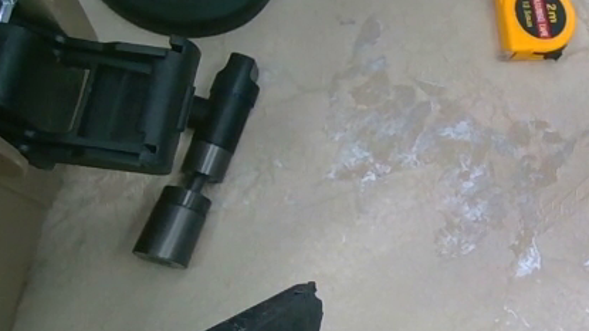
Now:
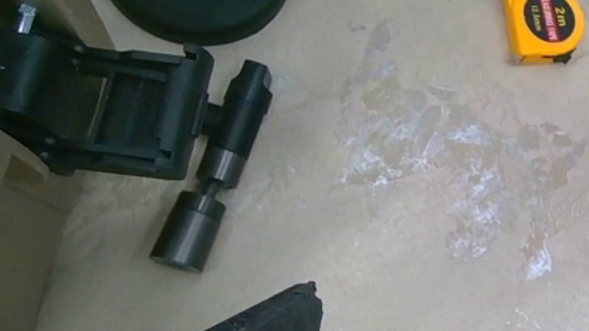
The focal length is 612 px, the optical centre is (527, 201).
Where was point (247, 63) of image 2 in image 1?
[234, 56]
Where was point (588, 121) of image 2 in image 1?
[578, 118]
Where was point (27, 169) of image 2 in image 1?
[6, 163]
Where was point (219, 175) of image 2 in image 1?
[204, 169]
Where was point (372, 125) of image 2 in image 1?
[361, 120]
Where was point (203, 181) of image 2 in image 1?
[188, 175]
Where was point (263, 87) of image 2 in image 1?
[250, 80]
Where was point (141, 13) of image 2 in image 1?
[125, 3]
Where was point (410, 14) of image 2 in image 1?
[400, 9]
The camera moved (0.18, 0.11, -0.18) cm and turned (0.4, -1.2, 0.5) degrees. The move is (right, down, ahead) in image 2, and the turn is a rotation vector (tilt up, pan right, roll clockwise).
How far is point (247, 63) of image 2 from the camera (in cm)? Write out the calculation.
Same point in image 1: (234, 56)
Lens distortion: small
With the camera's turn undone = (234, 56) rotated by (-0.4, 1.2, -0.5) degrees = (249, 64)
Shift in x = 249 - 247 = 2 px, too small to triangulate
Estimated depth ≈ 36.2 cm
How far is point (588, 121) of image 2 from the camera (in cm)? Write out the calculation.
Same point in image 1: (578, 118)
Lens distortion: small
With the camera's turn undone = (578, 118) rotated by (-0.4, 1.2, -0.5) degrees = (590, 122)
Shift in x = 590 - 588 = 2 px, too small to triangulate
Estimated depth ≈ 45.8 cm
